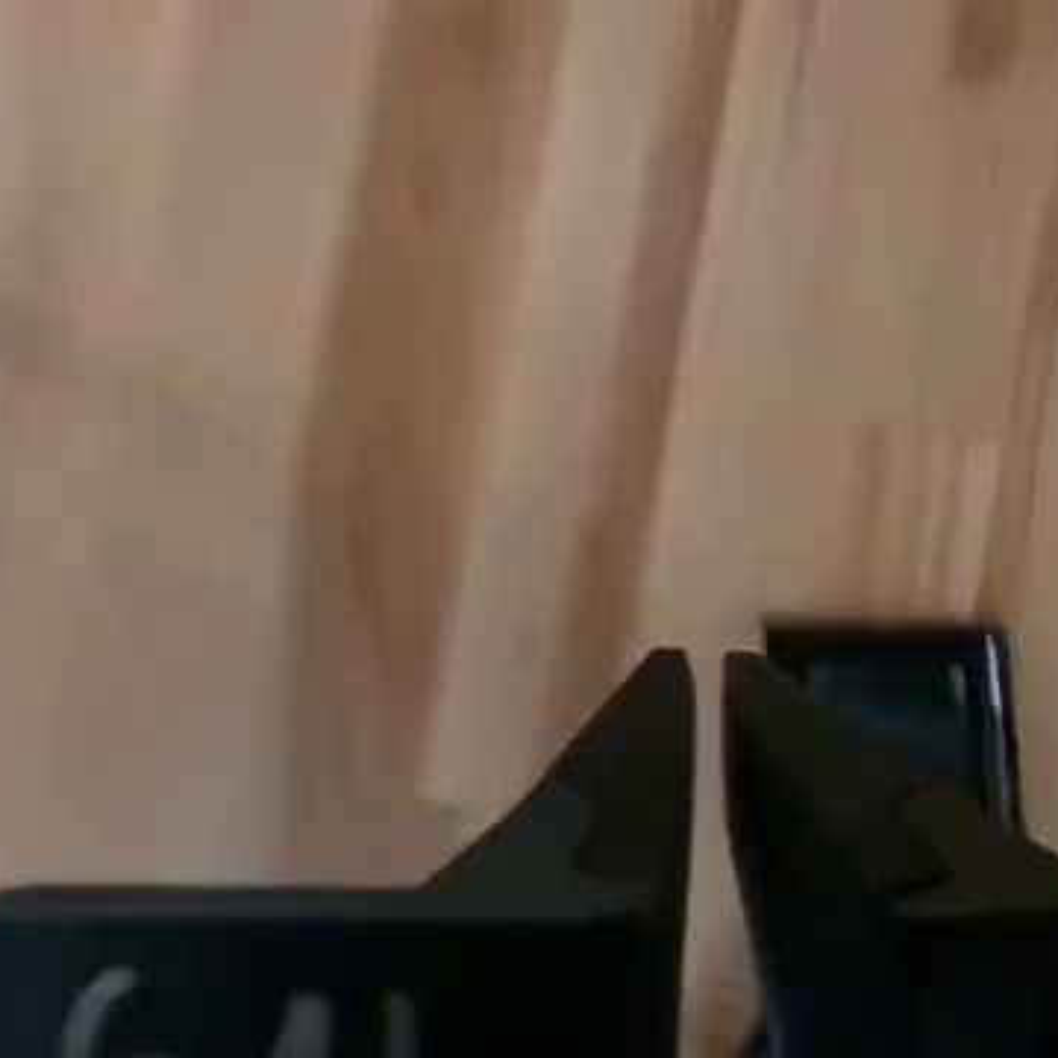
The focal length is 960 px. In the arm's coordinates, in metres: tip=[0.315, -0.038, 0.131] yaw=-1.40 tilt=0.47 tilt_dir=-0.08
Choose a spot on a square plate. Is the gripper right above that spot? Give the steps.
Square plate: at (897, 697)
Spot straight below the gripper: (612, 666)
Gap right in the picture ~ 0.070 m
Gap up in the picture ~ -0.008 m
Picture right, in the arm's axes = (cos(yaw), sin(yaw)) = (cos(-1.40), sin(-1.40)) = (0.170, -0.985)
Picture up, in the arm's axes = (-sin(yaw), cos(yaw)) = (0.985, 0.170)
Move = gap right * picture right + gap up * picture up = 0.070 * (0.170, -0.985) + (-0.008) * (0.985, 0.170) = (0.004, -0.070) m
Goal = tip + move = (0.315, -0.038) + (0.004, -0.070) = (0.319, -0.108) m
Distance to move = sqrt(0.004**2 + (-0.070)**2) = 0.070 m
Lined up (within 0.02 m)? 0.070 >= 0.02, so no
